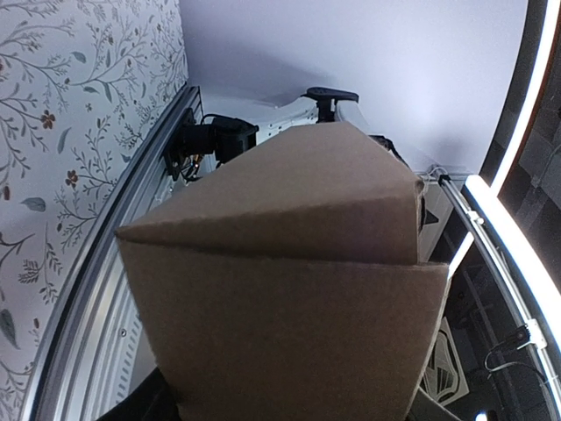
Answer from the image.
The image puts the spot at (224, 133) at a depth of twenty-one inches.
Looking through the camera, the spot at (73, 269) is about nine inches away.
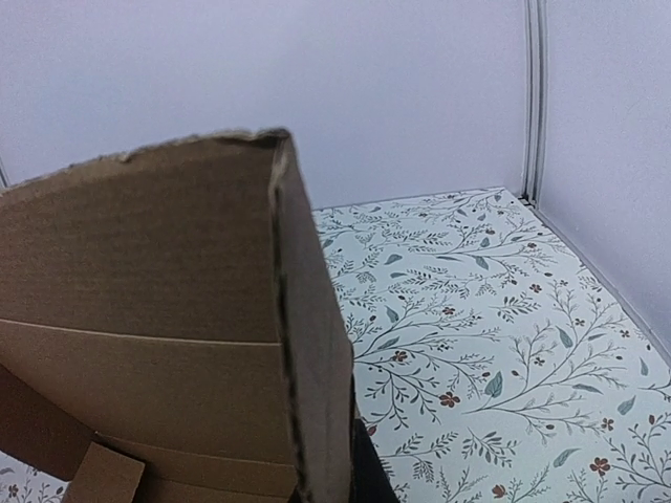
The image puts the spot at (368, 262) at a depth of twenty-one inches.
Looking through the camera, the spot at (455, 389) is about thirteen inches away.
